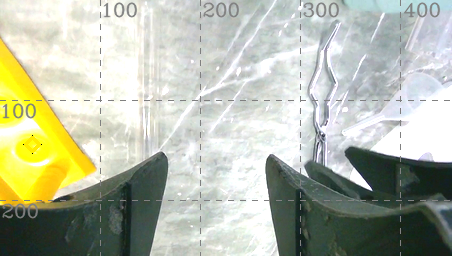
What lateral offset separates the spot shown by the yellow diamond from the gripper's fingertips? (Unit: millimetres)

Looks like 128 millimeters to the left.

